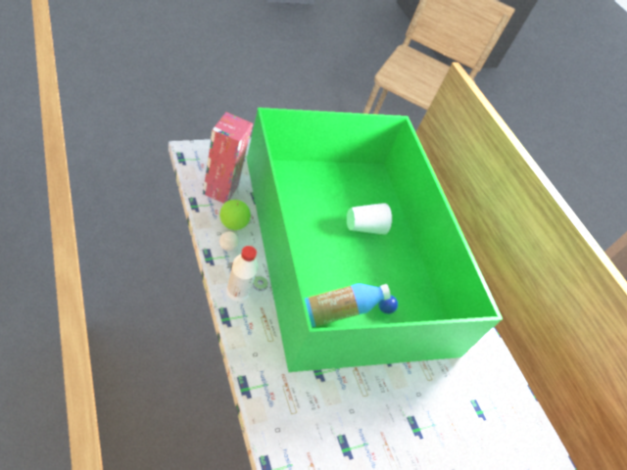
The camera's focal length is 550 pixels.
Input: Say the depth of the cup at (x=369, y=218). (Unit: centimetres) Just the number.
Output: 132
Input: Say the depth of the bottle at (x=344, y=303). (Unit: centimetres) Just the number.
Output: 112
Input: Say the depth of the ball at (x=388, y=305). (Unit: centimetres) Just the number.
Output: 121
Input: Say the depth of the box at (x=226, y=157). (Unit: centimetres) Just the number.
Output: 121
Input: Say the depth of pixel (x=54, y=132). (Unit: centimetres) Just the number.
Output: 61
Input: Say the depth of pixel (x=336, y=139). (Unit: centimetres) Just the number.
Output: 144
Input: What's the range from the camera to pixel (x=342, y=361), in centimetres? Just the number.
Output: 110
